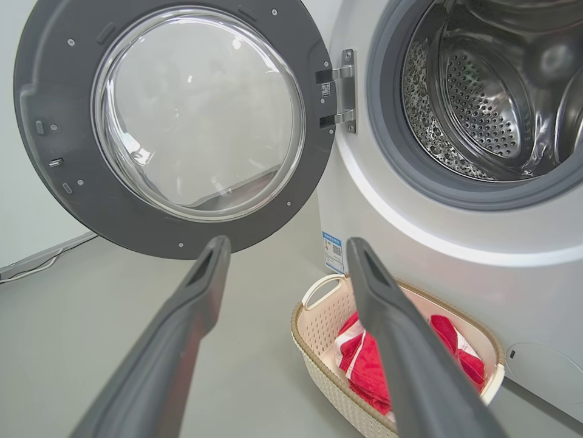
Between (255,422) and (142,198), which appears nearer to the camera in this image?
(142,198)

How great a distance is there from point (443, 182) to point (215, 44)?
1.199 feet

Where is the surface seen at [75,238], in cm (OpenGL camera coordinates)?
(-75.2, -6.7, -98.7)

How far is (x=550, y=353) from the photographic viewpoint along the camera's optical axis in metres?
0.41

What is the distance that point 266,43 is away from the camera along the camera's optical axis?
381 millimetres

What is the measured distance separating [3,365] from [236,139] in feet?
2.54

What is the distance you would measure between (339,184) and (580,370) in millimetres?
434

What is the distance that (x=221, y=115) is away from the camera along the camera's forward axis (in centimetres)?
38.3

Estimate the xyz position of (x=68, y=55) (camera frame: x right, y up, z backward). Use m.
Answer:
(-0.245, 0.180, -0.308)

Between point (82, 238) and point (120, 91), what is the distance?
3.108 ft

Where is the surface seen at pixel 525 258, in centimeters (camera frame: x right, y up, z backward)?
(29.7, -5.1, -39.3)

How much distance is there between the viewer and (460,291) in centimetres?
48.1

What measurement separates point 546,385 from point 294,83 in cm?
55.3

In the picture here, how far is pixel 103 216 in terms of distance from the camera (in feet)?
1.29

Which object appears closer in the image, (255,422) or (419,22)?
(419,22)

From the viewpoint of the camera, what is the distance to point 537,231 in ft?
1.23

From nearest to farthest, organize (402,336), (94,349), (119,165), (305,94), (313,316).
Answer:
(402,336) → (119,165) → (305,94) → (313,316) → (94,349)

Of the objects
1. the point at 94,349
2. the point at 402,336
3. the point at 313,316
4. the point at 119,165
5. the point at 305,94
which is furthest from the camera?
the point at 94,349

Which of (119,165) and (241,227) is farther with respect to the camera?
(241,227)

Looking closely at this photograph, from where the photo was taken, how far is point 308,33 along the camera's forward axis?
418 mm

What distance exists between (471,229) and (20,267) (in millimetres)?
1272

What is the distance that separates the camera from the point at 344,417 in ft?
1.57

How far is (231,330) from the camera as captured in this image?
2.183 feet
